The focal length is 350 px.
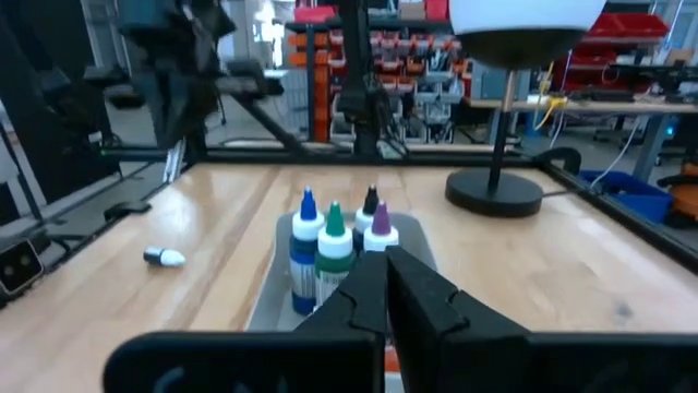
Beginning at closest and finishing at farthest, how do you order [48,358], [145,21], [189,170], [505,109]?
[48,358]
[145,21]
[505,109]
[189,170]

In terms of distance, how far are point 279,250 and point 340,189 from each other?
1.016 feet

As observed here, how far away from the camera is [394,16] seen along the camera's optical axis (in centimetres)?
210.9

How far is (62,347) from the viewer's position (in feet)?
0.952

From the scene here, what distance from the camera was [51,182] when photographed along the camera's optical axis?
234.9cm

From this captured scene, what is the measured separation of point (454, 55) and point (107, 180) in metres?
2.786

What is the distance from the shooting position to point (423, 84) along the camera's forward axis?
2.175 meters

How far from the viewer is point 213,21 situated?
405 millimetres

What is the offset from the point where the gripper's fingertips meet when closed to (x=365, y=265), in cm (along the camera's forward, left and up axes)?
(-2.0, 0.7, 0.1)

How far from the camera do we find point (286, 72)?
8.499 ft

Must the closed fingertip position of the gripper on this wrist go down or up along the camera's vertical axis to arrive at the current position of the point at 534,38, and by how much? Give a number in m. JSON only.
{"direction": "up", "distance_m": 0.219}

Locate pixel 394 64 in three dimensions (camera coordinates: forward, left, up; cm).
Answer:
(217.0, -26.5, 81.5)

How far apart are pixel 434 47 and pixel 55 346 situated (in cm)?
219.2

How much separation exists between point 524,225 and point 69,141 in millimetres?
890

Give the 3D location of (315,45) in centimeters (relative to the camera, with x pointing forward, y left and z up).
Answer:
(243.9, 24.6, 105.3)

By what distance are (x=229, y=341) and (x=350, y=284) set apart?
45 millimetres

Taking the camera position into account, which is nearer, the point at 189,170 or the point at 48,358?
the point at 48,358

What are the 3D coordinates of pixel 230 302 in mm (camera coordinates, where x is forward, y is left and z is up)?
(344, 118, -103)

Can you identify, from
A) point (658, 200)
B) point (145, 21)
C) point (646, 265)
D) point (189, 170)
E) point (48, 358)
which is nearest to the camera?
point (48, 358)

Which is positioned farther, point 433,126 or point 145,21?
point 433,126

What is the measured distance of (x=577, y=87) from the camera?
12.094 ft

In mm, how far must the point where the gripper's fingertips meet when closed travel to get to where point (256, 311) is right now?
196

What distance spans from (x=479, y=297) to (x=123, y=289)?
1.195ft

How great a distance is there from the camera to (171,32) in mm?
323

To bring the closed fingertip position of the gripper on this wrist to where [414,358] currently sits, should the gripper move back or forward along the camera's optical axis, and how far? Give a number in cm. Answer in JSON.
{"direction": "back", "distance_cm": 3.4}

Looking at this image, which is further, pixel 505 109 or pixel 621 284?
pixel 505 109

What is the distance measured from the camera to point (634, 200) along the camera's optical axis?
2141 mm
